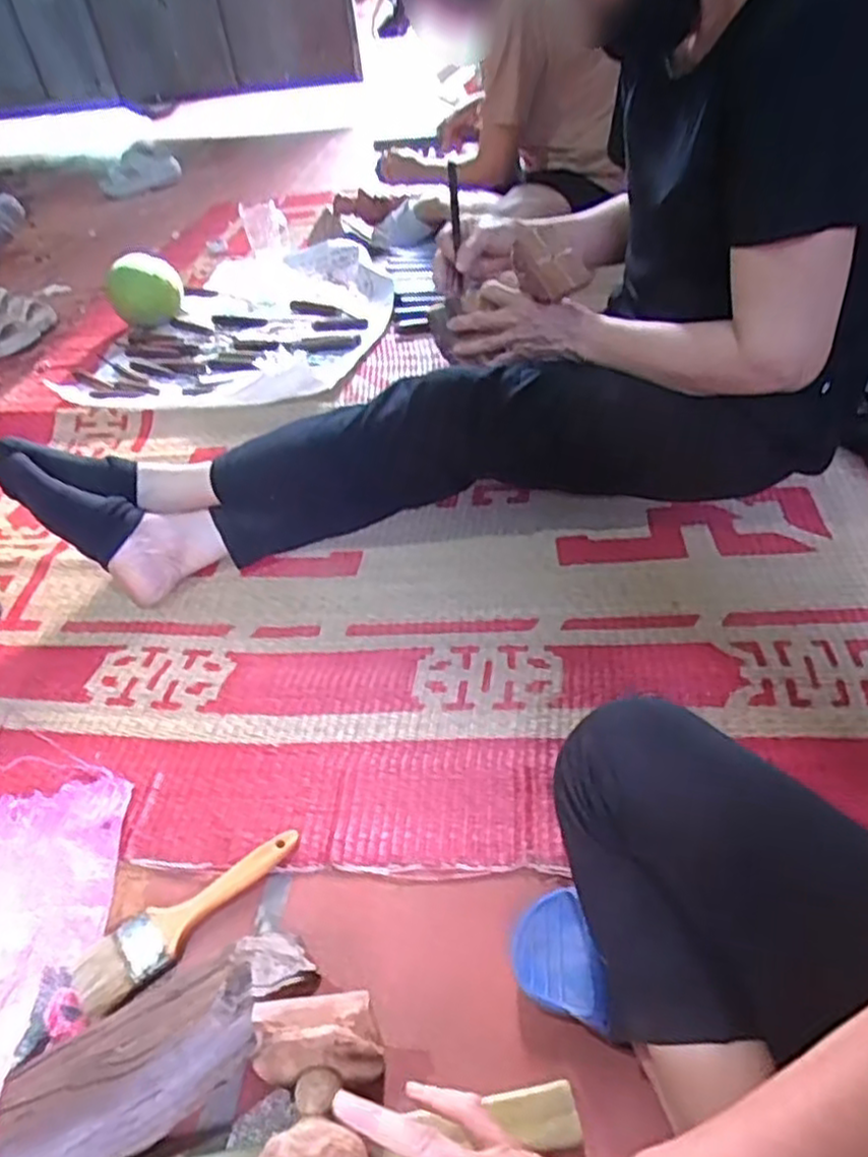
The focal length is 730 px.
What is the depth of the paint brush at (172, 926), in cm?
56.7
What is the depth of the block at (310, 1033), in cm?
45.2
